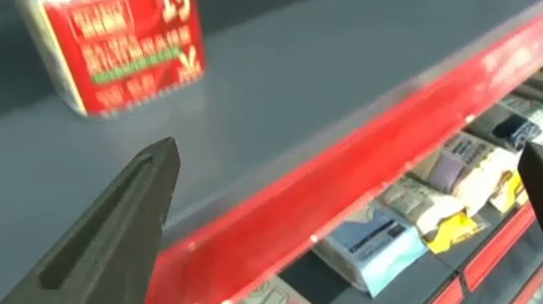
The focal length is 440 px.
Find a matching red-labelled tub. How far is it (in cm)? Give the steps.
Location: (104, 14)
Opposite edges: (29, 27), (196, 3)
Span in the image = sqrt((196 - 29)^2 + (27 - 3)^2) = 169 px
True span ≈ 8.4 cm
Distance from the camera = focal length * true span / span in the image = 440 * 8.4 / 169 = 21.9 cm
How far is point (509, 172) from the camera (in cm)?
72.4
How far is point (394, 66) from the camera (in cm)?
28.2
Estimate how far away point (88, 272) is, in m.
0.083
